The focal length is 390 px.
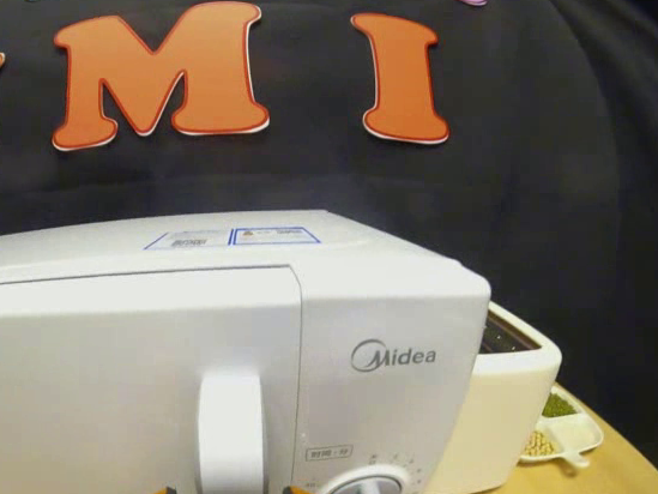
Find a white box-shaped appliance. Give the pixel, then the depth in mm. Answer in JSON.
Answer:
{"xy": [502, 401], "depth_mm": 239}

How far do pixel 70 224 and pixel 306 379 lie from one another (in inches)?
21.99

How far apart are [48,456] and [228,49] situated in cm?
61.5

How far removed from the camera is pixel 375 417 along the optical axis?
0.140 m

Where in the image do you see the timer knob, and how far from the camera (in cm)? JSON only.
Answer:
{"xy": [367, 492], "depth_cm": 13.8}

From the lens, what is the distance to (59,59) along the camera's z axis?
46.7cm

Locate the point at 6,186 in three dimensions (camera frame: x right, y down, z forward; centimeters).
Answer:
(-50.5, -15.3, 48.3)

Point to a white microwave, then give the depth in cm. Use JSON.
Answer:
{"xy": [46, 390], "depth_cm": 10.3}

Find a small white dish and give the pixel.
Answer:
[565,432]

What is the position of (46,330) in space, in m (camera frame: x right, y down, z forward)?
(-0.091, 0.027, 0.100)

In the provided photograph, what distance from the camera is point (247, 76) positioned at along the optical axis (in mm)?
535

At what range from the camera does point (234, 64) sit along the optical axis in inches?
20.81

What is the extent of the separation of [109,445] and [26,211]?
1.891ft

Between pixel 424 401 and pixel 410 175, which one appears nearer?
pixel 424 401

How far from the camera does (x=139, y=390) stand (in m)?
0.111

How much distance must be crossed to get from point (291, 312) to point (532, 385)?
0.725 feet

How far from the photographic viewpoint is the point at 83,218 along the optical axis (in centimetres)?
51.9

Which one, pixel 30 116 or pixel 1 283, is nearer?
pixel 1 283

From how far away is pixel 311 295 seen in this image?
4.74 inches

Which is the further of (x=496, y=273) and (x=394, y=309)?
(x=496, y=273)

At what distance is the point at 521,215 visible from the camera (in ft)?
2.158
